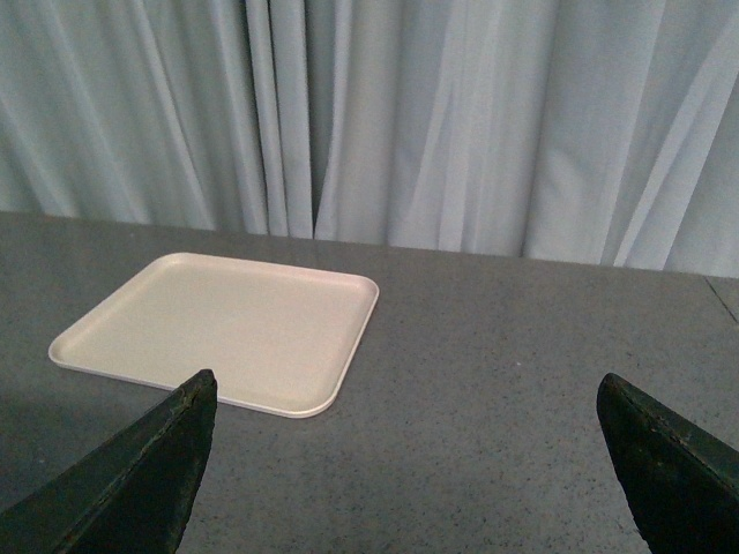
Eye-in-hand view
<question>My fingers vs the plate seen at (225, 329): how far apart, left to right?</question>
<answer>16.9 cm to the left</answer>
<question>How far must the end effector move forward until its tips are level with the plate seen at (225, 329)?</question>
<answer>33.7 cm</answer>
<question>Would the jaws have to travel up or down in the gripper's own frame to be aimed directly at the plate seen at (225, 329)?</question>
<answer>down</answer>
